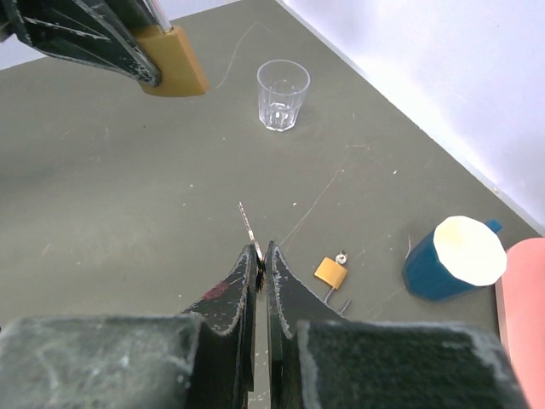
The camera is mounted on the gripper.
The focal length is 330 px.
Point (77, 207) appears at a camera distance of 0.477 m.
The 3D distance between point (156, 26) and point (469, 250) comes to 0.373 m.
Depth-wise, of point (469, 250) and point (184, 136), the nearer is point (469, 250).
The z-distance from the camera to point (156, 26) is 0.203 m.
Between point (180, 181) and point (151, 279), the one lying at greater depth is point (180, 181).
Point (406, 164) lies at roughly 0.573 m from the camera.
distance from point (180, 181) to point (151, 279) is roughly 0.157 m
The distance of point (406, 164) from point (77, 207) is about 0.525 m.
